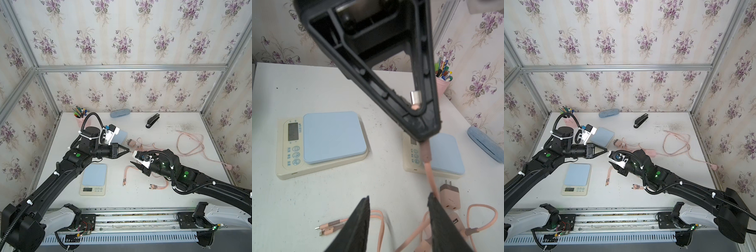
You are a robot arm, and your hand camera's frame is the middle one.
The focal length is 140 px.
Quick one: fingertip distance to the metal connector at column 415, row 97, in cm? 6.8 cm.
